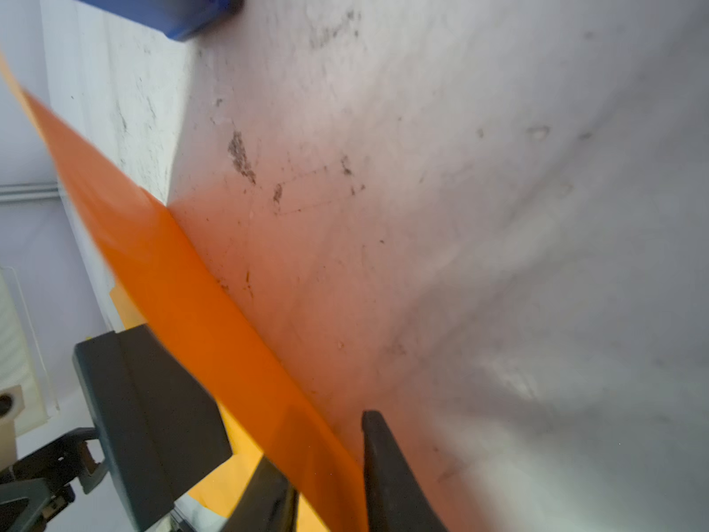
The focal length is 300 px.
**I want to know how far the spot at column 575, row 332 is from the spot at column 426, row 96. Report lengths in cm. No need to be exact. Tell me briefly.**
Around 7 centimeters, point to point.

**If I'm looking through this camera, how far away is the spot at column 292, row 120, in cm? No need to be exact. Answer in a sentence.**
I'd say 11 centimeters.

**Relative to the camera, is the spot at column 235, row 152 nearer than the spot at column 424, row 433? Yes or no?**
No

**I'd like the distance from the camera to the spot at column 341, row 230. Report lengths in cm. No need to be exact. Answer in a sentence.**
It's 11 centimeters away.

